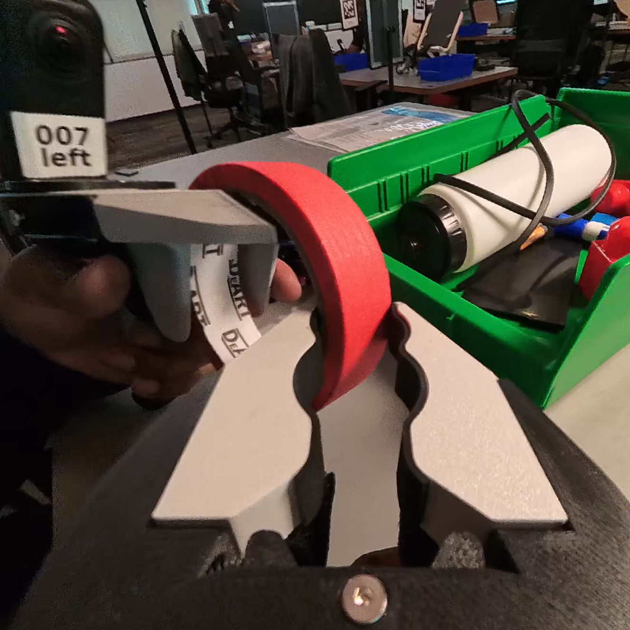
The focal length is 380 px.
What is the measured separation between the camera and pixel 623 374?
0.679 feet

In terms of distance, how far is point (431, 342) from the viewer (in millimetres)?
104

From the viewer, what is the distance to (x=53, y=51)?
0.645 ft

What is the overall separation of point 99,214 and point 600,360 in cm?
25.2

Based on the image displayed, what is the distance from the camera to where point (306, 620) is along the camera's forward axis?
0.155ft

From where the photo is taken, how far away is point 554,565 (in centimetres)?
5.2

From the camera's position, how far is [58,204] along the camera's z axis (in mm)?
149

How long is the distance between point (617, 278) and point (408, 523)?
13.4cm

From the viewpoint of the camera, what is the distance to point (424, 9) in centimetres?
314.9

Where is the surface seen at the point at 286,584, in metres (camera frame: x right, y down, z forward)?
(-0.003, 0.037, 0.051)

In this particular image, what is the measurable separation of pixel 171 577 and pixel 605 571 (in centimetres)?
6.5

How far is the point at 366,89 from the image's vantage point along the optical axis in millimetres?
2512

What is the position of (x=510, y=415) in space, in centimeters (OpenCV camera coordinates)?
(4.4, 2.2, 7.9)

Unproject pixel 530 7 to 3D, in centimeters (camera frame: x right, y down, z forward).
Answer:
(176.1, -245.1, 299.6)

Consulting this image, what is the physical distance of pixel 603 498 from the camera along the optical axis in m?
0.06
